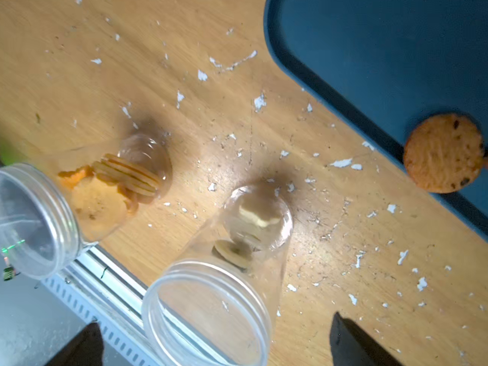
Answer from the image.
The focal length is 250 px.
Q: I want to touch the blue tray near (x=392, y=39). How should I move, in my own frame? Round it.
A: Right: 10 centimeters, up: 9 centimeters and forward: 11 centimeters.
Q: Seen from my wrist camera, is the round brown cookie near (x=445, y=145) above or below my line, and how far? Round it.
A: Up: 4 centimeters.
Q: Would the gripper still be short of the round brown cookie near (x=445, y=145) after advancing 5 centimeters in the direction it points?
A: Yes.
Q: Is the round brown cookie near (x=445, y=145) left or right of the gripper, and by how much? Round it.
A: Right: 13 centimeters.
